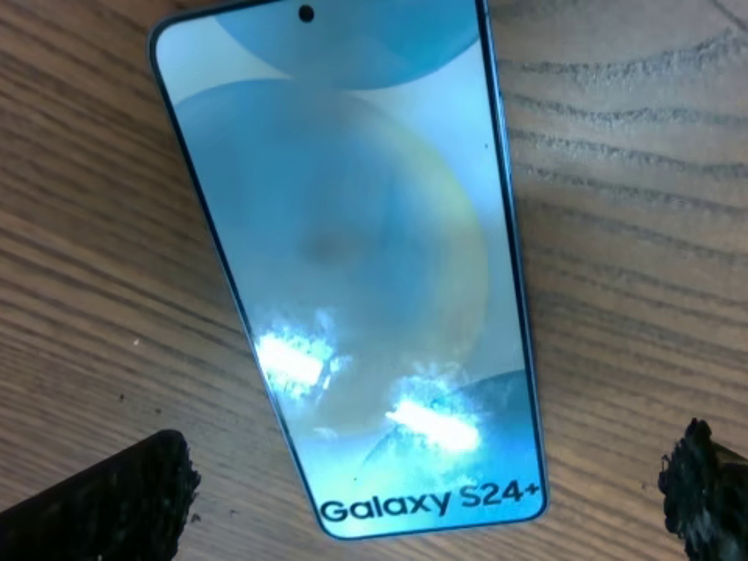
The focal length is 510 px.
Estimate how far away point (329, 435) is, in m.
0.15
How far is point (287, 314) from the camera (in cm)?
13.4
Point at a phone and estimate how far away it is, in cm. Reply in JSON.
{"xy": [332, 95], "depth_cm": 11.3}
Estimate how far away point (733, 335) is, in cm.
14.5
